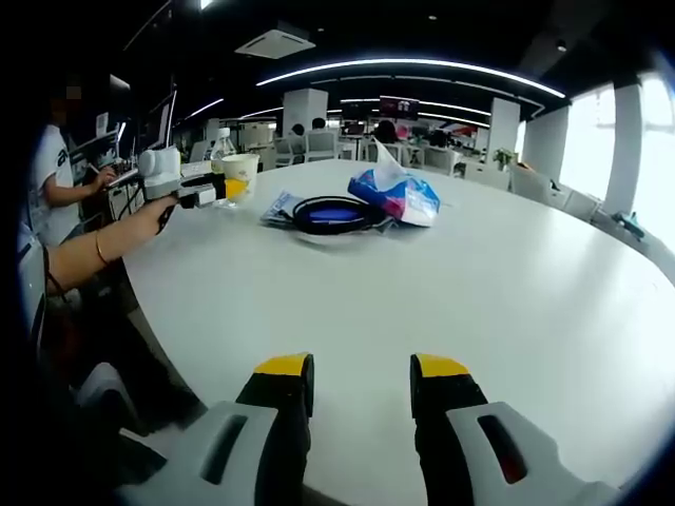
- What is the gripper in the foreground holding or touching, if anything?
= Nothing; its jaws are open and empty.
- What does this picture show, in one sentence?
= It shows a wide-angle view from a gripper over a white office table with a tissue pack, a coiled cable, a bottle and a cup, while a person's arm holds another gripper at the left.
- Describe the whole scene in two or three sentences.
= A white table in an open-plan office holds a blue tissue pack, a coiled black cable, a cup and a clear bottle. A person's arm reaches in from the left with a grey and black gripper device, and another gripper's yellow-tipped jaws are in the foreground. Desks, people and bright windows are visible in the background under a dark ceiling with strip lights.
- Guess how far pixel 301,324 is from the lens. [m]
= 0.180
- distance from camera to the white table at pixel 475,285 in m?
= 0.238
